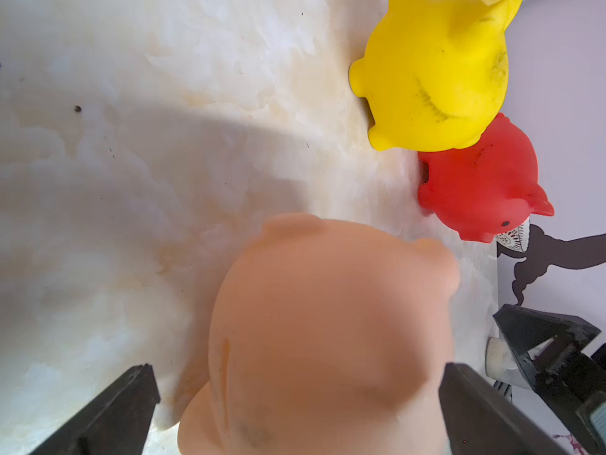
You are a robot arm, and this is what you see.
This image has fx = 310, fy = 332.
Is point (571,135) more than 30 cm from where the picture was taken? Return a boolean. -> True
What is the depth value of point (495,67)? Reply in plain English. -> Measured from the camera, point (495,67) is 20.3 cm away.
Nearer to camera: point (173,225), or point (10,304)? Reply in plain English. -> Out of point (173,225) and point (10,304), closest to the camera is point (10,304).
Give the depth of point (167,208) relative to the camera. Reply in plain English. -> From the lens, point (167,208) is about 14.1 cm away.
Please report how much more distance separates the camera from point (546,165) than from point (281,153). Reply in plain English. -> Compared with point (281,153), point (546,165) is farther from the lens by 43.8 cm.
